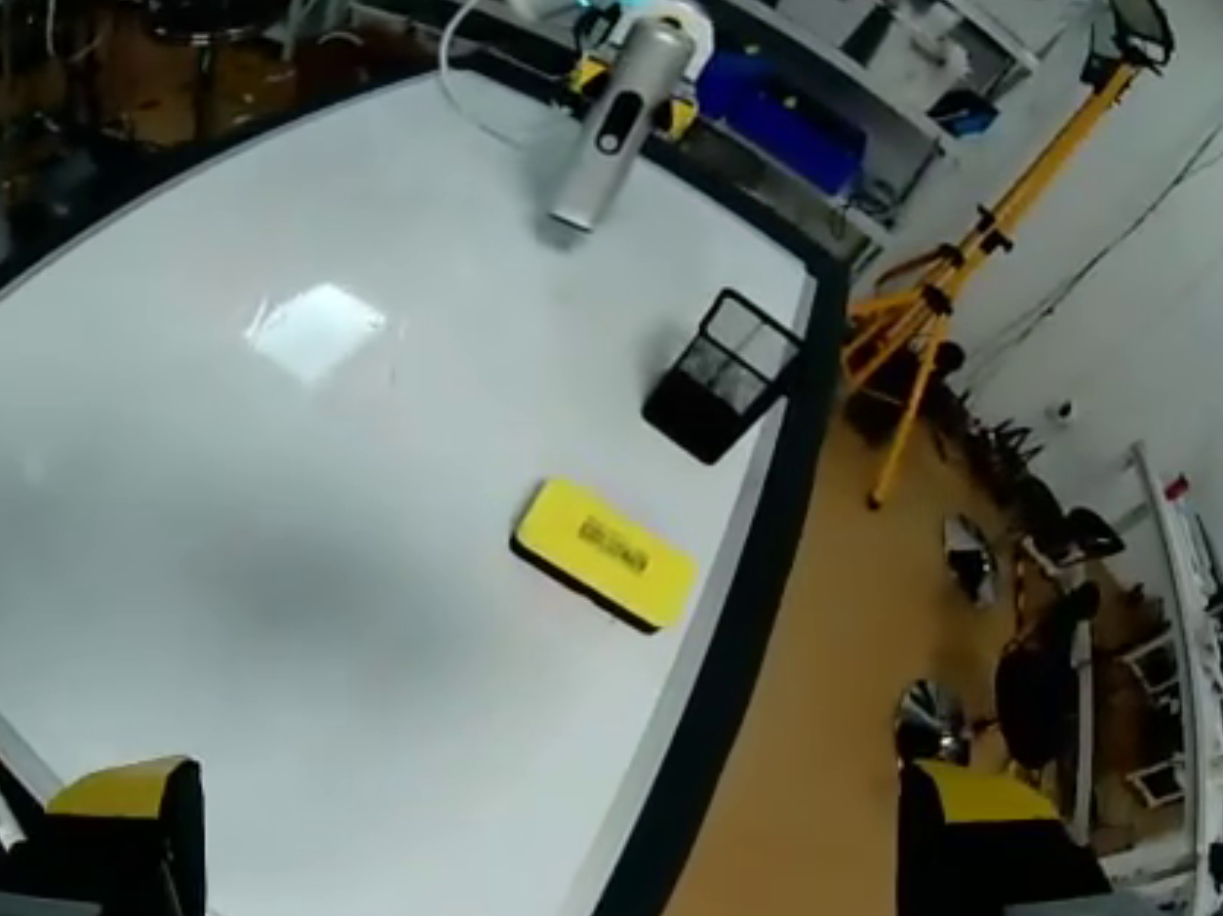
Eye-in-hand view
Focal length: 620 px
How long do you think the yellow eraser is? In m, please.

0.110

